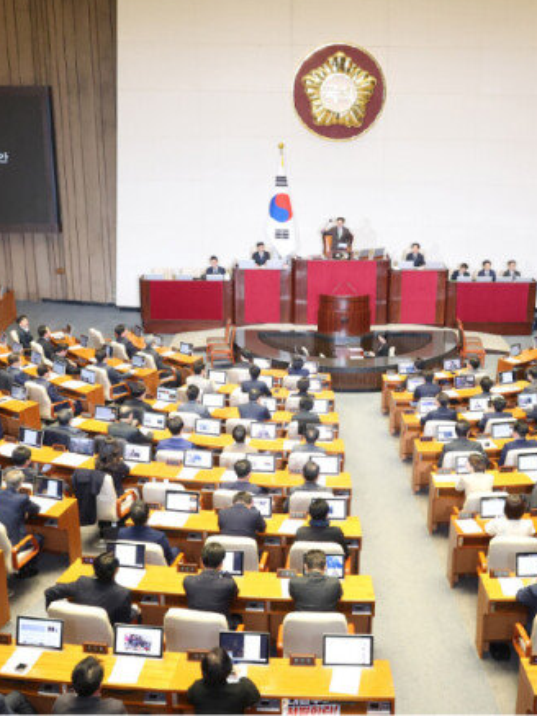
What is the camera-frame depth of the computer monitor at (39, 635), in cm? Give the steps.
Edge pixels: (15, 630), (63, 634)
True span parallel to the image plane ≈ 31.7 cm
Span in the image = √((63 - 15)² + (634 - 630)²) = 48 px
Focal length ≈ 790 px
Distance from the camera = focal length × true span / span in the image = 790 × 31.7 / 48 = 521.7 cm
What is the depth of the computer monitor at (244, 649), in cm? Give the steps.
Edge pixels: (219, 646), (270, 647)
True span parallel to the image plane ≈ 33.1 cm
Span in the image = √((270 - 219)² + (647 - 646)²) = 51 px
Distance from the camera = focal length × true span / span in the image = 790 × 33.1 / 51 = 512.7 cm
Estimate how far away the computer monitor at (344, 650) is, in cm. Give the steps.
Edge pixels: (322, 650), (373, 651)
True span parallel to the image plane ≈ 33.3 cm
Span in the image = √((373 - 322)² + (651 - 650)²) = 51 px
Distance from the camera = focal length × true span / span in the image = 790 × 33.3 / 51 = 515.8 cm
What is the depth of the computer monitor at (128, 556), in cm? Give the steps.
Edge pixels: (108, 550), (145, 550)
True span parallel to the image plane ≈ 29.8 cm
Span in the image = 145 - 108 = 37 px
Distance from the camera = focal length × true span / span in the image = 790 × 29.8 / 37 = 636.3 cm
